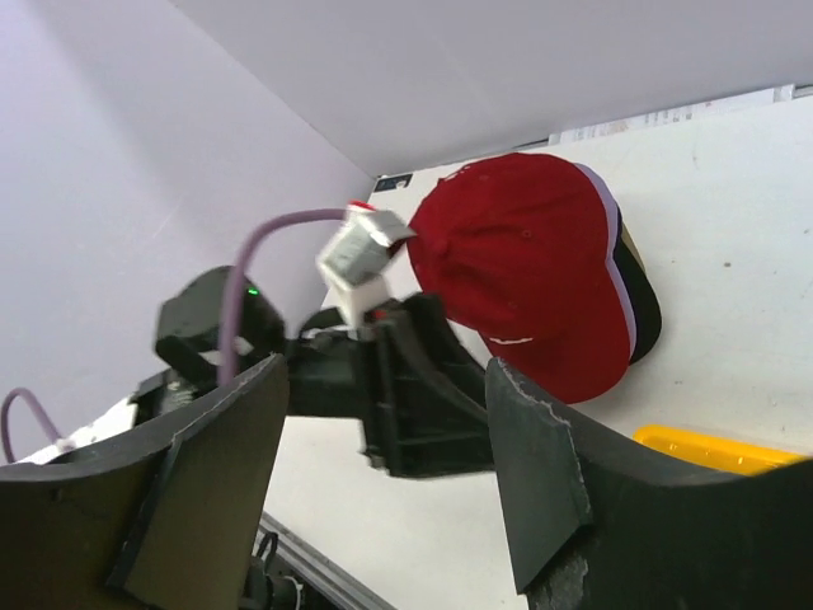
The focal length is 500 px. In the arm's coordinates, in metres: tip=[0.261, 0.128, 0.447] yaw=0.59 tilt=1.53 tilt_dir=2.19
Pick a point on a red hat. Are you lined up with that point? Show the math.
Red hat: pixel (527, 261)
Where the gripper would land, going straight down: (725, 565)
Error right in the picture ≈ -0.035 m
Error up in the picture ≈ 0.210 m
Picture right, in the arm's axes = (cos(yaw), sin(yaw)) = (cos(0.59), sin(0.59)) = (0.831, 0.556)
Picture up, in the arm's axes = (-sin(yaw), cos(yaw)) = (-0.556, 0.831)
Move = error right * picture right + error up * picture up = -0.035 * (0.831, 0.556) + 0.210 * (-0.556, 0.831) = (-0.146, 0.155) m
Target = tip + move = (0.261, 0.128) + (-0.146, 0.155) = (0.115, 0.283) m
Distance to move = sqrt((-0.146)^2 + 0.155^2) = 0.213 m
Lined up (within 0.02 m)? 0.213 >= 0.02, so no
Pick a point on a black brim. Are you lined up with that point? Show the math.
Black brim: pixel (645, 311)
Where the gripper would land, going straight down: (725, 565)
Error right in the picture ≈ 0.015 m (measured parallel to the ground, though from here the point appears left of the landing spot)
Error up in the picture ≈ 0.221 m
Picture right, in the arm's axes = (cos(yaw), sin(yaw)) = (cos(0.59), sin(0.59)) = (0.831, 0.556)
Picture up, in the arm's axes = (-sin(yaw), cos(yaw)) = (-0.556, 0.831)
Move = error right * picture right + error up * picture up = 0.015 * (0.831, 0.556) + 0.221 * (-0.556, 0.831) = (-0.110, 0.192) m
Target = tip + move = (0.261, 0.128) + (-0.110, 0.192) = (0.151, 0.320) m
Distance to move = sqrt((-0.110)^2 + 0.192^2) = 0.221 m
Lined up (within 0.02 m)? 0.221 >= 0.02, so no
